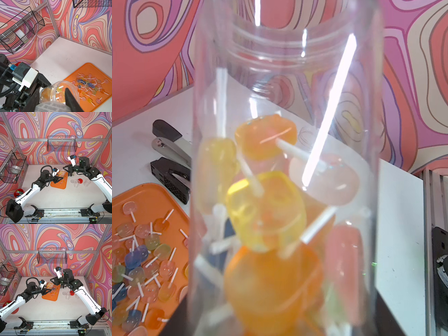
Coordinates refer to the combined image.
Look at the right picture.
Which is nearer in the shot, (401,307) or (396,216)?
(401,307)

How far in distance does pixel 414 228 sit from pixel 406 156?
247mm

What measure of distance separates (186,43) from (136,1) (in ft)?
0.59

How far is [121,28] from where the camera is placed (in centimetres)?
45.2

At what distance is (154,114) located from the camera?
1.825 ft

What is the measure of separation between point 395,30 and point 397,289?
0.53 m

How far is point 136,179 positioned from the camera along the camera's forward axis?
1.389ft

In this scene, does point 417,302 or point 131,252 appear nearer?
point 131,252

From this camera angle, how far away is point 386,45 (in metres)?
0.57

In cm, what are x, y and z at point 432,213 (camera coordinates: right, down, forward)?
(36.1, 9.9, 57.6)

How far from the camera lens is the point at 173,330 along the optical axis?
2.55 inches

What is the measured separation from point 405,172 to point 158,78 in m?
0.73

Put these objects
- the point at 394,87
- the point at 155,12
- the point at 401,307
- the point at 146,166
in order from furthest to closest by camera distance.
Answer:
the point at 394,87 → the point at 155,12 → the point at 146,166 → the point at 401,307

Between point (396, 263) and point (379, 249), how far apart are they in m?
0.03

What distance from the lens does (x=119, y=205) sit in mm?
380

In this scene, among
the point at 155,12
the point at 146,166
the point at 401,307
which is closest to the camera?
the point at 401,307

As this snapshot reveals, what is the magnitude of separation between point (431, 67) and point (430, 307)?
0.48 m

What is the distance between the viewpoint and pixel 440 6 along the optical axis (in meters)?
0.49

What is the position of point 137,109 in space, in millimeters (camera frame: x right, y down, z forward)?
(-382, -149, 574)

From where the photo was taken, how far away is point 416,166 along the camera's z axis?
71.0 centimetres

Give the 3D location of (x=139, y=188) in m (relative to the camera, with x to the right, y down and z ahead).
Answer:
(-0.260, 0.035, 0.403)

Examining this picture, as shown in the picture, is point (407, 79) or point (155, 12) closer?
point (155, 12)

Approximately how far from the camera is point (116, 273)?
31.2 centimetres
